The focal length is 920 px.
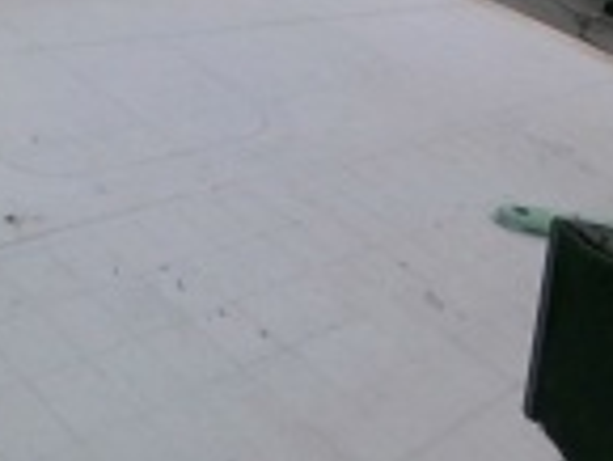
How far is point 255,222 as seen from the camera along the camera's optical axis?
0.34m

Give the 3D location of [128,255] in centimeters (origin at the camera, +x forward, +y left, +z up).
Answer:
(29.6, 5.9, -0.8)

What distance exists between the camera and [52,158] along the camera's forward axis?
13.11 inches

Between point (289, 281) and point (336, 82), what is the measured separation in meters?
0.20

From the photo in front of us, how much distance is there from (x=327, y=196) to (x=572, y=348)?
274 millimetres

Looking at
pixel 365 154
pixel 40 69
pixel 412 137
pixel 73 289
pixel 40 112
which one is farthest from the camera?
pixel 412 137

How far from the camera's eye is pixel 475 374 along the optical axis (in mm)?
304

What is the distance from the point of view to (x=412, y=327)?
315 millimetres

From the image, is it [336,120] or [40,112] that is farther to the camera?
[336,120]

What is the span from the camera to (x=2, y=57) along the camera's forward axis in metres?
0.40

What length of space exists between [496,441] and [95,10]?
0.31m

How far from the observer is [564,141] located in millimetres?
513

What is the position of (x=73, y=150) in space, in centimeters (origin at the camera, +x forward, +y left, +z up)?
(34.4, 9.0, 3.1)

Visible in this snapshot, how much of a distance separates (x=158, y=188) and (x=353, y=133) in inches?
5.01

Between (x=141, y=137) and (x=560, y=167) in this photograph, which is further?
(x=560, y=167)

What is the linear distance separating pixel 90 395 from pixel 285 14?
37.2cm

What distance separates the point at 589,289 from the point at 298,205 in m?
0.27

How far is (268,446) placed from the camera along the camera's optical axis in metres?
0.24

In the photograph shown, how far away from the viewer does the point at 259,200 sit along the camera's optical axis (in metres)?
0.35

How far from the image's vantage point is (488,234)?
39.2 cm

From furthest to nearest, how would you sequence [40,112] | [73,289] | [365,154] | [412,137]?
[412,137] > [365,154] > [40,112] > [73,289]

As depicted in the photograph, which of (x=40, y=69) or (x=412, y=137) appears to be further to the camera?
(x=412, y=137)

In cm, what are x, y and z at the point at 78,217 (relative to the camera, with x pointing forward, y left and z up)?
(30.6, 7.8, 0.4)
